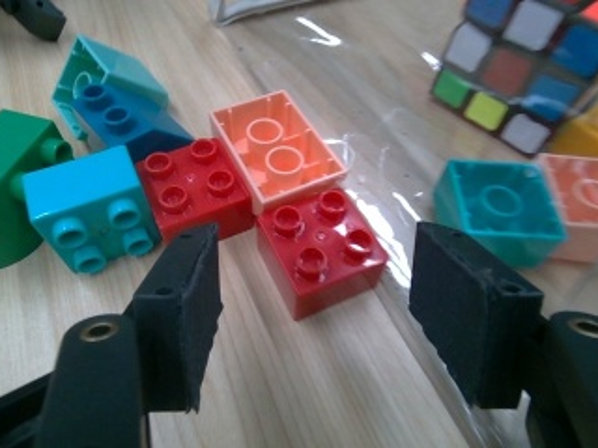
the spot at (335, 424) camera depth = 0.115 m
the red brick at (316, 251) camera depth = 0.121 m
the spot at (567, 258) camera depth = 0.149 m
the spot at (455, 415) camera depth = 0.119 m
